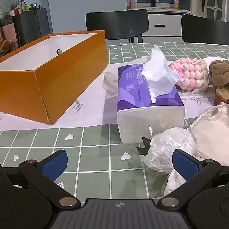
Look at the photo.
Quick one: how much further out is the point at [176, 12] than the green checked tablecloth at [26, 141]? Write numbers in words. Fifty-eight inches.
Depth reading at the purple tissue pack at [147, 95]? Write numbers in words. Ten inches.
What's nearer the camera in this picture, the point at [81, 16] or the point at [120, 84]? The point at [120, 84].
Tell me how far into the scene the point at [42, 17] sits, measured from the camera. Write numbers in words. One hundred twenty-two inches.
